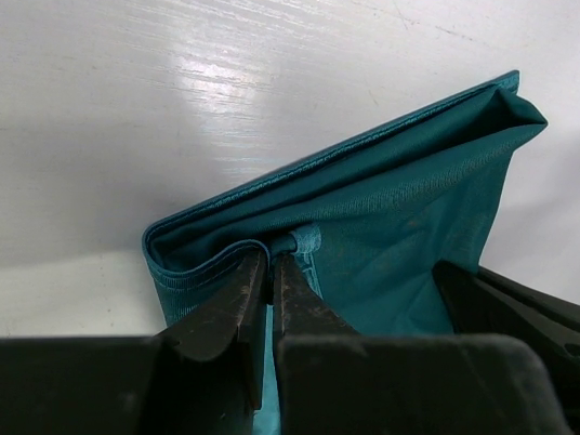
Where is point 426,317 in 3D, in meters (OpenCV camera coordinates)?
(0.087, 0.063, 0.268)

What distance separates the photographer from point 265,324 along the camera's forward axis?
13.2 centimetres

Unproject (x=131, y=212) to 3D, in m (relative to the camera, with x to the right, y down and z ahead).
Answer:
(-0.050, -0.002, 0.134)

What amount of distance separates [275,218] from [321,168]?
0.025m

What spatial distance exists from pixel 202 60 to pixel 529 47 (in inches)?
5.22

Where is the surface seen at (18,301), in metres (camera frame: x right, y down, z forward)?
(-0.088, 0.027, 0.136)

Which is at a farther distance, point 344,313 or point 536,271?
point 536,271

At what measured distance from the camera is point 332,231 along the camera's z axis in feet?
0.572

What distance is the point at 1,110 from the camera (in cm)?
9.9

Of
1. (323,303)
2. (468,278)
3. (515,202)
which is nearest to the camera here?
(323,303)

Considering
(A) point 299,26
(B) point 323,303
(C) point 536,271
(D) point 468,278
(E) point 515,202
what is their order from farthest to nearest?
(C) point 536,271 > (E) point 515,202 > (D) point 468,278 > (A) point 299,26 > (B) point 323,303

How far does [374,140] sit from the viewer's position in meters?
0.158

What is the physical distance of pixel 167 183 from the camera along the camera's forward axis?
132 millimetres

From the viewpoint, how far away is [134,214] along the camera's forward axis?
13.4 cm

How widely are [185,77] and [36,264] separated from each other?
2.94 inches

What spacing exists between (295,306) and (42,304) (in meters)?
0.097

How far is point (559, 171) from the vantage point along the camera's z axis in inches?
9.73

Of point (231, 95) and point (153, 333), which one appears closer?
point (231, 95)

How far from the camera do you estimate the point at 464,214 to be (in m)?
0.213

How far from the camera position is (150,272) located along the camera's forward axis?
14.2cm

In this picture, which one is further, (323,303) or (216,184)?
(216,184)

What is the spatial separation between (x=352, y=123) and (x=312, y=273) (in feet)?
0.213
